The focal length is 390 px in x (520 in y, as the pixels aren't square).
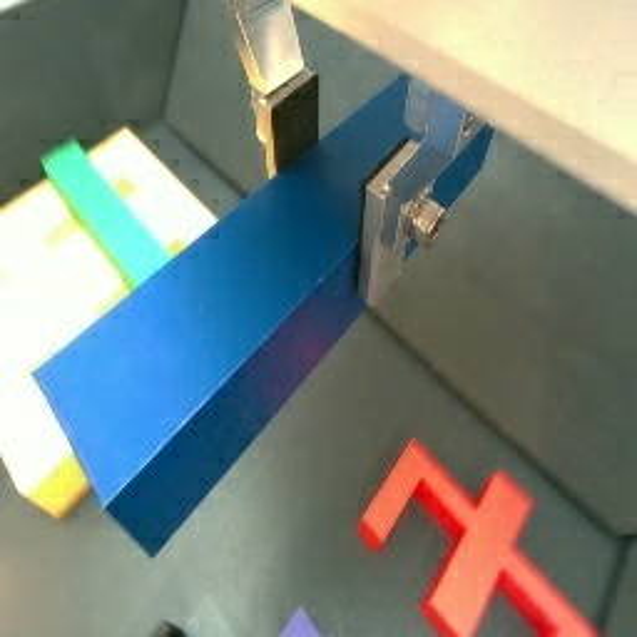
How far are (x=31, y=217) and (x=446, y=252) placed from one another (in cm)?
42.2

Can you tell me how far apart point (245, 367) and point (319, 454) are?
266mm

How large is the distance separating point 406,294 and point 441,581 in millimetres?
198

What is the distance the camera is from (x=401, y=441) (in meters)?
0.359

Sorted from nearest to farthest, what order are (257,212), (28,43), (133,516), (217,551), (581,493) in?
(133,516), (257,212), (217,551), (581,493), (28,43)

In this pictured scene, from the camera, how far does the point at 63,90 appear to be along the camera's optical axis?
1.499ft

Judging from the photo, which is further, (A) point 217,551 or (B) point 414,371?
(B) point 414,371

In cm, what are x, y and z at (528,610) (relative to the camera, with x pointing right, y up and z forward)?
(16.3, -16.4, 28.8)

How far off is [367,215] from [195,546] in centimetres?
28.1

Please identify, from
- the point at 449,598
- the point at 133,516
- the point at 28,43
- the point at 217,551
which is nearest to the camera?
the point at 133,516

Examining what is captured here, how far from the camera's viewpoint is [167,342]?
0.102 metres

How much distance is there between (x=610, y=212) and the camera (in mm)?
307

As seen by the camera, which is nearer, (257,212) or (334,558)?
(257,212)

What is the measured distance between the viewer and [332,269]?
0.380 ft

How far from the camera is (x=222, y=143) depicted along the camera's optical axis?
504 millimetres

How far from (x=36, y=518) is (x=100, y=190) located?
8.95 inches

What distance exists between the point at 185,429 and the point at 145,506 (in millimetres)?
17

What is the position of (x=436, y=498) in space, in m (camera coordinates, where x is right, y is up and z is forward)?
(0.101, -0.110, 0.312)

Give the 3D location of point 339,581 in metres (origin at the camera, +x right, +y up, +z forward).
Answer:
(0.022, -0.156, 0.306)

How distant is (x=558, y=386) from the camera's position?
0.334 meters

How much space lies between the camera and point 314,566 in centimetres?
31.0

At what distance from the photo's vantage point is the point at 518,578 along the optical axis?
0.930 ft

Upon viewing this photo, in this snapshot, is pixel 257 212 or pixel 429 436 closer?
pixel 257 212
